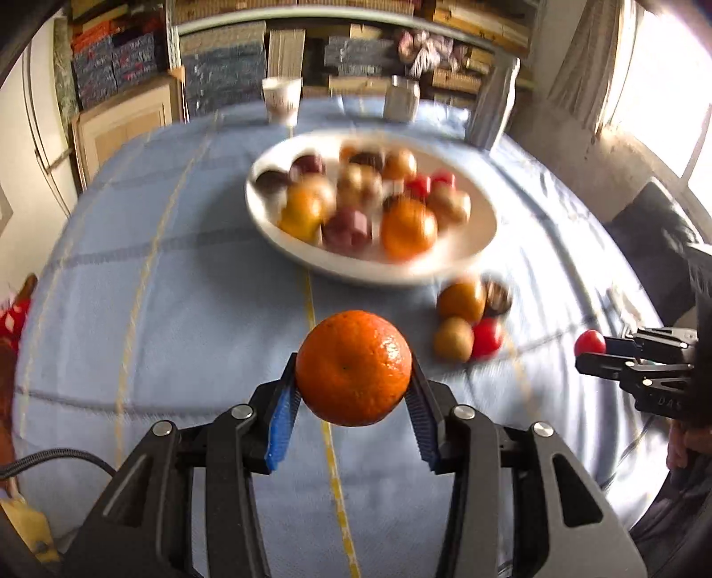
Input: Compute the depth of the white oval plate at <481, 231> in camera coordinates.
Output: 24 cm
Input: Distance from camera: which is greater, the orange mandarin at <353, 367> or the blue-clothed worktop at <178, 311>?
Output: the blue-clothed worktop
Input: Depth reading at point <285, 166>?
Output: 28 cm
Input: Tell which is farther away: point <470, 312> or point <452, 190>.
Output: point <452, 190>
